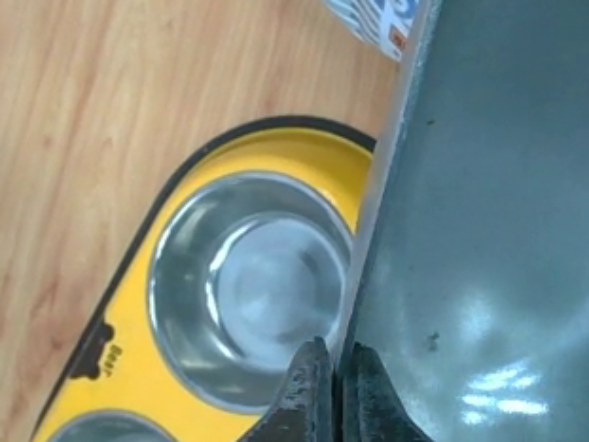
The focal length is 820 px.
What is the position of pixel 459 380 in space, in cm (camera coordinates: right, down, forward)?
(3.4, 3.2, 16.3)

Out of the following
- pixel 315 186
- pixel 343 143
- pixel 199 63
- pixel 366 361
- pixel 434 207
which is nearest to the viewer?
pixel 366 361

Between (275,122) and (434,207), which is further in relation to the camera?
(275,122)

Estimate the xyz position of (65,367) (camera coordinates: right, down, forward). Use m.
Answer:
(-0.160, 0.103, 0.581)

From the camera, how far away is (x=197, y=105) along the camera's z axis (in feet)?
1.806

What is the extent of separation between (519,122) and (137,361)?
0.389 meters

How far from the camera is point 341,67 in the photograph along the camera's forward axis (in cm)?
51.0

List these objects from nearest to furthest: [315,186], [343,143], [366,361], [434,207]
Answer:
[366,361] < [434,207] < [315,186] < [343,143]

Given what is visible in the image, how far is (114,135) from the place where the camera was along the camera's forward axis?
1.893 feet

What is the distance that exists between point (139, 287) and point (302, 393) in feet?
1.326

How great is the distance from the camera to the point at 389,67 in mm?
498

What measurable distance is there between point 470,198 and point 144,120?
437 mm

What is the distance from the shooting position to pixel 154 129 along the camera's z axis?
1.848ft

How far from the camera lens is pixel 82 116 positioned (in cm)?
59.0

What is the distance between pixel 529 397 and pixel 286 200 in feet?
1.085

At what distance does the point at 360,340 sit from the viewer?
15.2 centimetres

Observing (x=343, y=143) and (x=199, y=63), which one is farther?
(x=199, y=63)

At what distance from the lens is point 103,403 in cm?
51.0

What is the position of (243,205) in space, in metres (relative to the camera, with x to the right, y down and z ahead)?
(-0.030, -0.009, 0.502)

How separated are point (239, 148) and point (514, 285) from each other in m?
0.360

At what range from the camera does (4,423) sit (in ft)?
1.961

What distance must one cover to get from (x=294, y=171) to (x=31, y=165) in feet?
0.763

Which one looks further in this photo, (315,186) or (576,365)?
(315,186)
